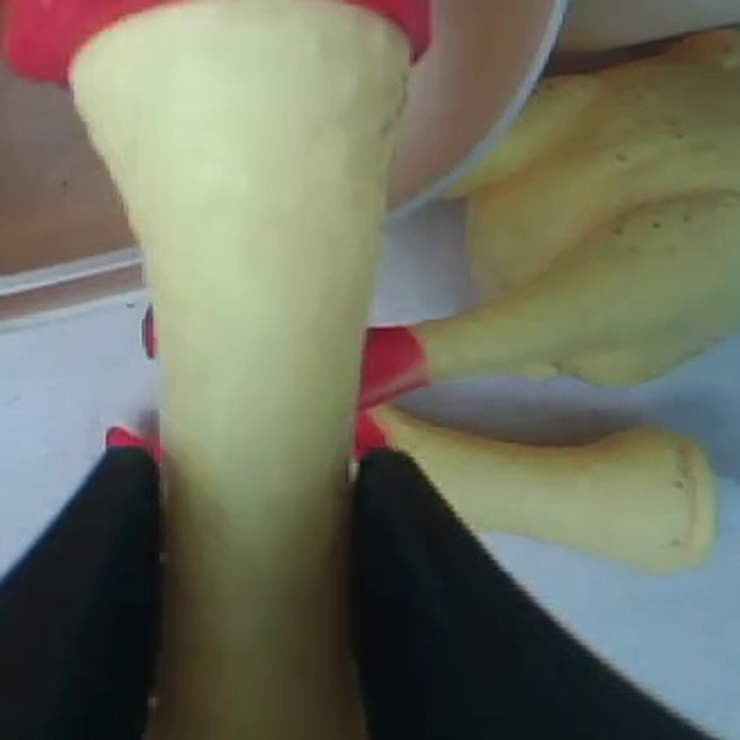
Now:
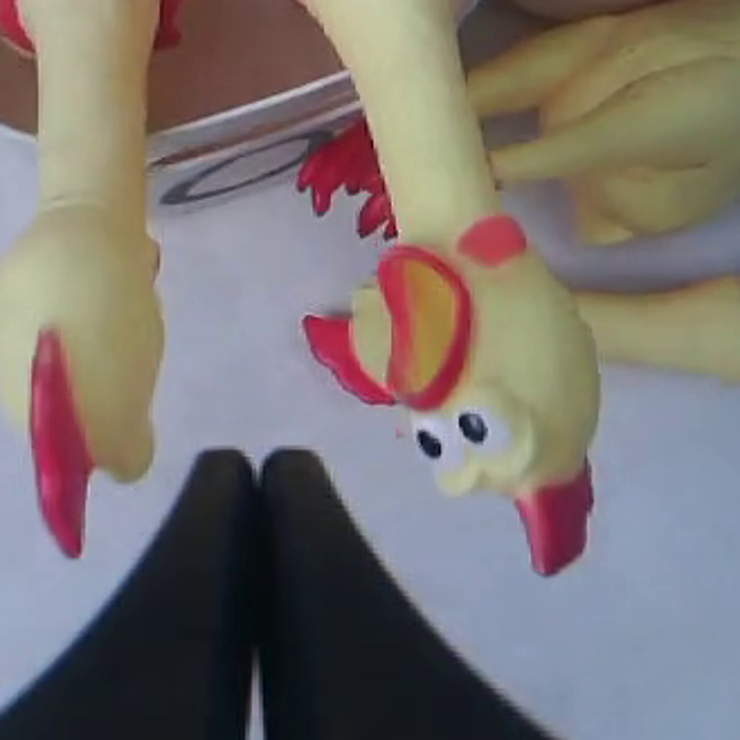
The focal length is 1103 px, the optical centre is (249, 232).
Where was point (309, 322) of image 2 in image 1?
[125, 435]
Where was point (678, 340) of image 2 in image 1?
[593, 517]
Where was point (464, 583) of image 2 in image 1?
out of view
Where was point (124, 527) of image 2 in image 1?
out of view
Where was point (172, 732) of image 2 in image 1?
on the gripper
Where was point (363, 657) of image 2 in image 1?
on the gripper
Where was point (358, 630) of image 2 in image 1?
on the gripper
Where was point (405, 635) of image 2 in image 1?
on the gripper
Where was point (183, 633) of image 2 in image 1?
on the gripper
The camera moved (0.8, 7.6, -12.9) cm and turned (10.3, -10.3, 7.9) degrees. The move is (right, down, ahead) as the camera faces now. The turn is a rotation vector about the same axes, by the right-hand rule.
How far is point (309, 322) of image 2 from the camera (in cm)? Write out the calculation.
Match in image 1: (125, 435)
Lens distortion: small
Without the rotation = (125, 435) rotated by (-10.3, 10.3, -7.9) degrees = (367, 651)
Shift in y = 651 - 322 = 329 px
Pixels from centre = 651 - 232 = 419 px
Depth = (focal length * move down - pixels from centre * move ahead) / shift = (1103 * 7.6 - 419 * (-12.9)) / 329 = (8382.8 - (-5405.1)) / 329 = 13787.9 / 329 = 41.9 cm
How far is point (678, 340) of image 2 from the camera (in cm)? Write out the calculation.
Match in image 1: (593, 517)
Lens distortion: small
Without the rotation = (593, 517) rotated by (-10.3, 10.3, -7.9) degrees = (916, 702)
Shift in y = 702 - 340 = 362 px
Pixels from centre = 702 - 232 = 470 px
Depth = (focal length * move down - pixels from centre * move ahead) / shift = (1103 * 7.6 - 470 * (-12.9)) / 362 = (8382.8 - (-6063)) / 362 = 14445.8 / 362 = 39.9 cm
